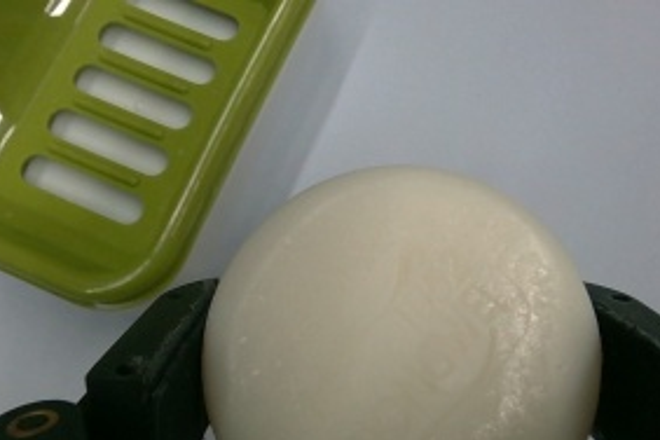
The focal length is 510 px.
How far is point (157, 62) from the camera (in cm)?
17.4
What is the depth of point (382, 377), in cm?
7.4
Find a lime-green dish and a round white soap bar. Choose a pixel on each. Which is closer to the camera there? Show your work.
Lime-green dish: at (55, 129), depth: about 17.0 cm
Round white soap bar: at (403, 359), depth: about 7.4 cm
Depths: 7.4 < 17.0
Closer: round white soap bar
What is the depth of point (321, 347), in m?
0.076
